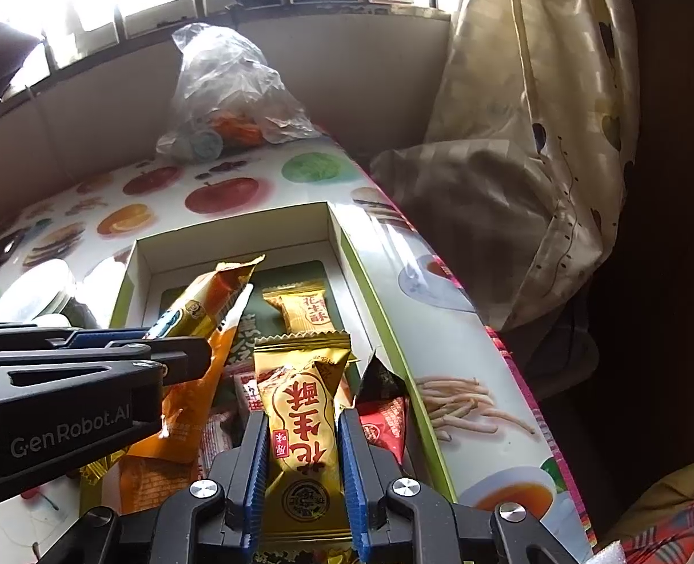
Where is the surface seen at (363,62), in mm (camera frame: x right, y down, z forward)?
(42, -397, 544)

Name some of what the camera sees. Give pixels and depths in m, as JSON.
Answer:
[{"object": "gold peanut candy", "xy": [303, 432], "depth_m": 0.102}]

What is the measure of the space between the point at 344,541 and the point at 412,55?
27.52 inches

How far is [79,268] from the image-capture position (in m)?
0.27

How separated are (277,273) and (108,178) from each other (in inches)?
16.56

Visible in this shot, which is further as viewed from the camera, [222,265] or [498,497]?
[222,265]

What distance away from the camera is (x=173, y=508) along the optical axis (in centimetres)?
5.9

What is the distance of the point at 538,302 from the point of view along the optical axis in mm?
463

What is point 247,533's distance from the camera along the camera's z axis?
2.35 inches

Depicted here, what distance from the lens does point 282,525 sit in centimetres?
8.7

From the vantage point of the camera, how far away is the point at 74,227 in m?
0.34

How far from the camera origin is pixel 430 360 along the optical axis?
7.38 inches

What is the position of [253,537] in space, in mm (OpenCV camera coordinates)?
(-19, 57, 61)

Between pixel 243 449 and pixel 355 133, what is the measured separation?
0.62 m

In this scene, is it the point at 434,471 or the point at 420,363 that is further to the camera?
the point at 420,363

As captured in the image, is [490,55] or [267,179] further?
[490,55]

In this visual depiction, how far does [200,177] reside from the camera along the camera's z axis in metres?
0.40

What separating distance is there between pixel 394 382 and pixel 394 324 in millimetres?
63
